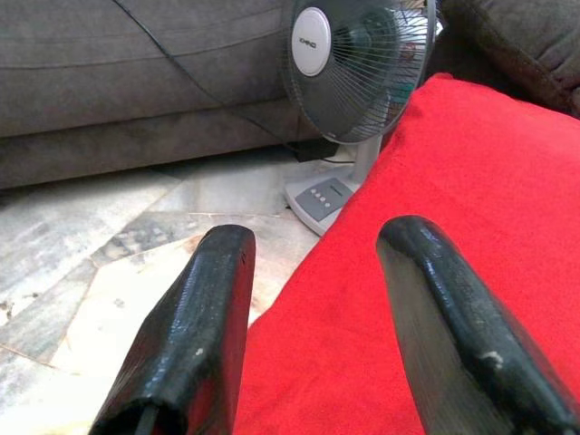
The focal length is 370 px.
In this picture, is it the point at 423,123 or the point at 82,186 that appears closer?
the point at 423,123

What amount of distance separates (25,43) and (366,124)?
58.6 cm

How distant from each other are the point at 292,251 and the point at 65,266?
1.469 ft

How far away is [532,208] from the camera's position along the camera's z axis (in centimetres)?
26.1

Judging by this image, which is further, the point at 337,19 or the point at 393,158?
the point at 337,19

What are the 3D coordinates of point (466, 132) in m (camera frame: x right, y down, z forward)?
(0.157, -0.076, 0.329)

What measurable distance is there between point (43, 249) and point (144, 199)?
23.0 cm

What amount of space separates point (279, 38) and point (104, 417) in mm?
797

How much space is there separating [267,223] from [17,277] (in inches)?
19.50

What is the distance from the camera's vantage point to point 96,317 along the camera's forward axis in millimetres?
637

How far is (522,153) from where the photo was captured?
11.26 inches

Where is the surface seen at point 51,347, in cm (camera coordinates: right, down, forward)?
(-39.0, 21.3, 59.2)

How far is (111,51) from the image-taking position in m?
0.655

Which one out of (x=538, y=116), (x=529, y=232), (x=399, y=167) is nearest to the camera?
(x=529, y=232)

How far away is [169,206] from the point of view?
2.823 ft

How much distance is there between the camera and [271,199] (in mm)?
898

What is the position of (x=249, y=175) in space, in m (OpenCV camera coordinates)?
(-0.112, -0.109, 0.971)

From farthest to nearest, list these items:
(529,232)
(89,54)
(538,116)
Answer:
(89,54)
(538,116)
(529,232)

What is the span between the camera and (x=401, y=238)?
0.301 ft

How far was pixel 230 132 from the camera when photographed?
865 millimetres

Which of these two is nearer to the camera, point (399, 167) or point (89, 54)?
point (399, 167)

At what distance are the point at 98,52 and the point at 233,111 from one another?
11.23 inches

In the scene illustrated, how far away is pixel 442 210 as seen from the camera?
0.996 feet
